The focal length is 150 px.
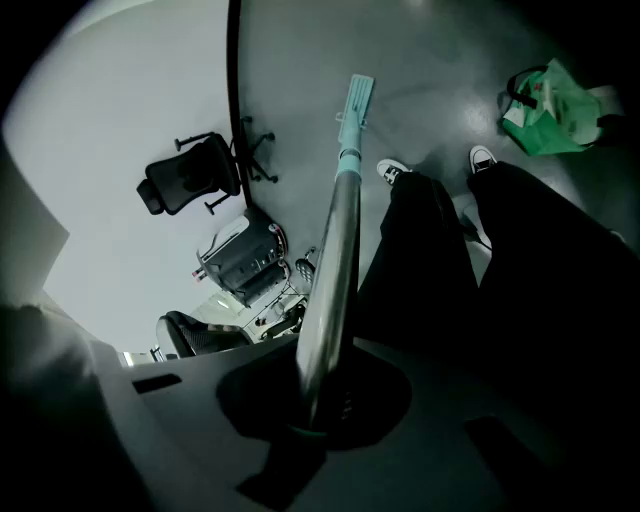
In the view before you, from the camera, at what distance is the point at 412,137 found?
0.485 metres

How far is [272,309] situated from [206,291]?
4.551 feet

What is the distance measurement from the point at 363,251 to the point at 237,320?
133.55 inches

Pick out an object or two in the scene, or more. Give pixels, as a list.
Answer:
- metal pole (335, 250)
- green bag (545, 101)

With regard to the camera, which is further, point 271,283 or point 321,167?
point 271,283

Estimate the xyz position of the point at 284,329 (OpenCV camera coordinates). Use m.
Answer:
(-0.603, 1.260, 2.438)

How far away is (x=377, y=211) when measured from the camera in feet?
2.803

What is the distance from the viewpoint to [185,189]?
111.4 centimetres

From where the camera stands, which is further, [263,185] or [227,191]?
[263,185]

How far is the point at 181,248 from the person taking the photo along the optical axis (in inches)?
65.19

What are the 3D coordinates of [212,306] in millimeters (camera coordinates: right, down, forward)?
(-2526, 1180, 3058)

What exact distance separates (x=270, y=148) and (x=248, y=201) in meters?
1.105

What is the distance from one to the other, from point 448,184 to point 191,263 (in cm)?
290.5

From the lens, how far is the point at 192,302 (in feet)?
7.879

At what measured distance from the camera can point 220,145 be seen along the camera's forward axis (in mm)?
825

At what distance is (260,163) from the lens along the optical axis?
4.568 feet

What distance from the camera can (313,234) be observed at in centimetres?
153.1

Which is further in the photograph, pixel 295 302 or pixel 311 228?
pixel 295 302
